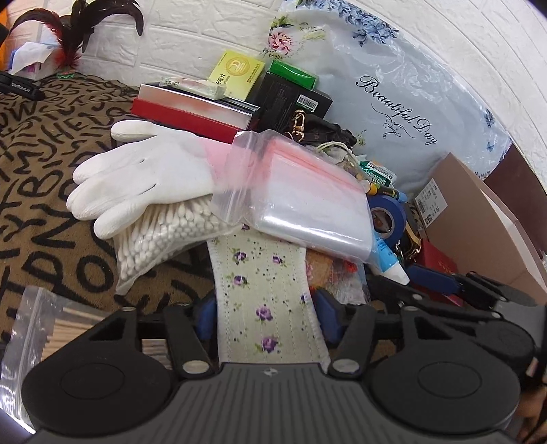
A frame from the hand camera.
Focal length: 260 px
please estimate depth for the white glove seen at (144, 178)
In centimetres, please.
The white glove seen at (144, 178) appears at a camera distance of 14.3 centimetres.
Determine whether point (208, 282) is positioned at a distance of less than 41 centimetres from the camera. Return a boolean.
true
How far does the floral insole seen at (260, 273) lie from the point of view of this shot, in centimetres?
The range from the camera to the floral insole seen at (260, 273) is 14.7 centimetres.
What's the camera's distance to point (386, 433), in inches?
The camera sees point (386, 433) at a depth of 1.4 inches.
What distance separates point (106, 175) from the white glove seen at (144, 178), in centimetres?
The distance of point (106, 175) from the white glove seen at (144, 178) is about 3.0 centimetres.
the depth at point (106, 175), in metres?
The depth of point (106, 175) is 0.140 metres.
